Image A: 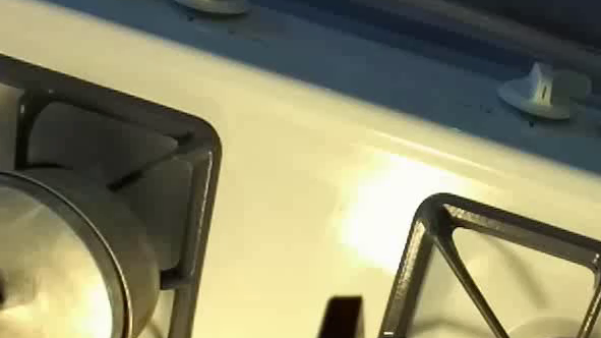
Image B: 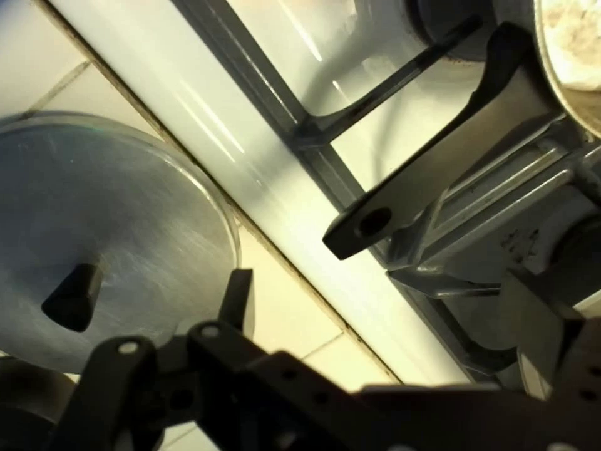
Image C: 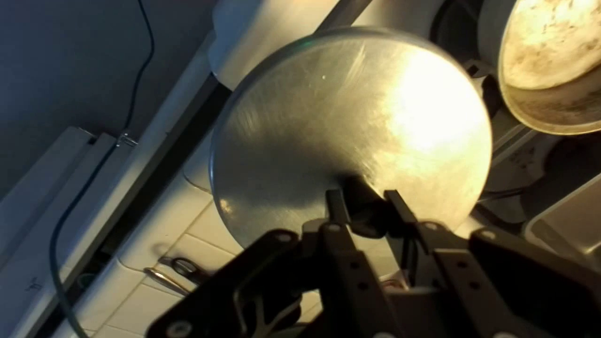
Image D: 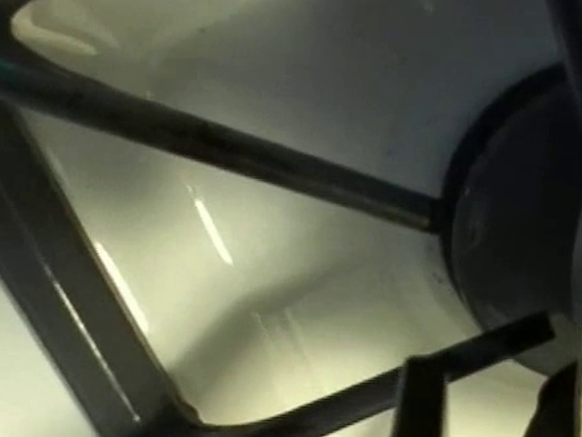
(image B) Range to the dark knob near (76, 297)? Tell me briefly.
Looks like 20.7 centimetres.
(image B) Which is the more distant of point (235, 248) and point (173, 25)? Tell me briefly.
Probably point (235, 248).
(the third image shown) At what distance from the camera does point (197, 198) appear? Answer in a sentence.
Its depth is about 36.2 centimetres.
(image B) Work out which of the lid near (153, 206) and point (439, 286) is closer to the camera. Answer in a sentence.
It looks like the lid near (153, 206) is nearer.
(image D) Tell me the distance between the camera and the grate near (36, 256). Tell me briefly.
Estimated at 22.6 centimetres.
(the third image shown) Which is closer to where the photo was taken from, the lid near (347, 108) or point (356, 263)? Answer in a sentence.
It's point (356, 263).
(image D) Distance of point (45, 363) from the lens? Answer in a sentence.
It's roughly 23.5 centimetres from the lens.
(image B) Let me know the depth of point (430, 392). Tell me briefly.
Depth: 9.6 centimetres.
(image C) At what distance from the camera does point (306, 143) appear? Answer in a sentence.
The camera is 17.3 centimetres from point (306, 143).
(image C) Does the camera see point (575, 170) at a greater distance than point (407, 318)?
Yes
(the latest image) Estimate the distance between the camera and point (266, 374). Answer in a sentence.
The depth is 25.8 centimetres.
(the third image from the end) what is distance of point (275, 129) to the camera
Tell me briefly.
Roughly 24.7 centimetres.
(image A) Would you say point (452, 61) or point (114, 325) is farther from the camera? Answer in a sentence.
It would be point (452, 61).
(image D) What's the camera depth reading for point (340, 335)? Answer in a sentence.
That's 25.8 centimetres.
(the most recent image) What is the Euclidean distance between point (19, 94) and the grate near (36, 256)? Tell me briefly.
Straight line: 4.7 centimetres.
